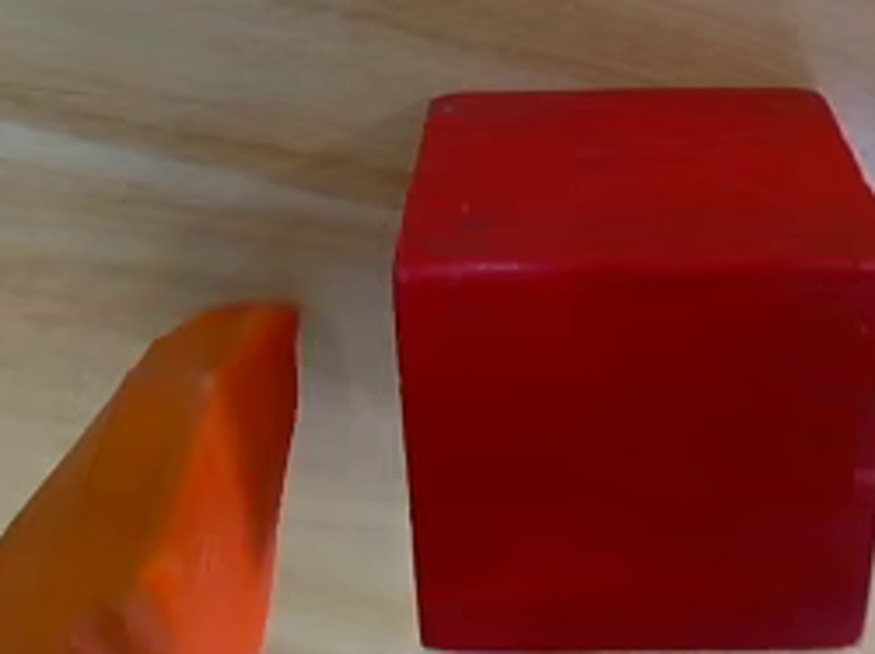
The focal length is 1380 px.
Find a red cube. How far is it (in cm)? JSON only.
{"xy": [649, 281], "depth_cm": 10.6}
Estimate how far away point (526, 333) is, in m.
0.108
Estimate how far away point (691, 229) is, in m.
0.112
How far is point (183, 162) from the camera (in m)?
0.145
